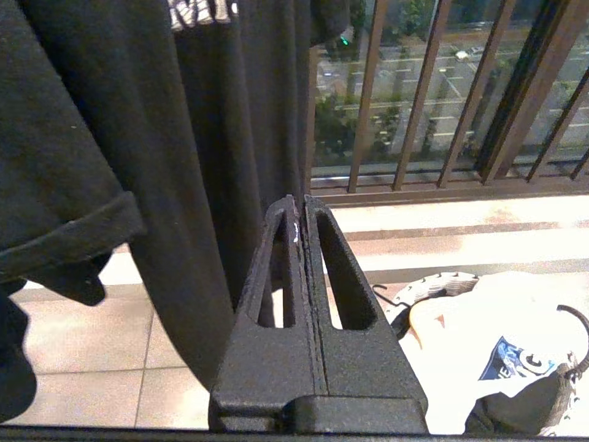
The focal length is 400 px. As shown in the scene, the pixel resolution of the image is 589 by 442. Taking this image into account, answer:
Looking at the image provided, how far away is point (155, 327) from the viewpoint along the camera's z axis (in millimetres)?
1268

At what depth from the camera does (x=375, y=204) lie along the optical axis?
4.296 feet

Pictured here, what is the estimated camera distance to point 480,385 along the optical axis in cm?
73.7

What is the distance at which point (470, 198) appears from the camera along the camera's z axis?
1348 mm

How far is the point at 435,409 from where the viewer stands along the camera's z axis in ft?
2.38

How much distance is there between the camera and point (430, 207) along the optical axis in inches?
52.12

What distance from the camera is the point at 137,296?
131.2cm

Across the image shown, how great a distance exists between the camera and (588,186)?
1379mm

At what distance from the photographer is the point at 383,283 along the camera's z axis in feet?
4.78
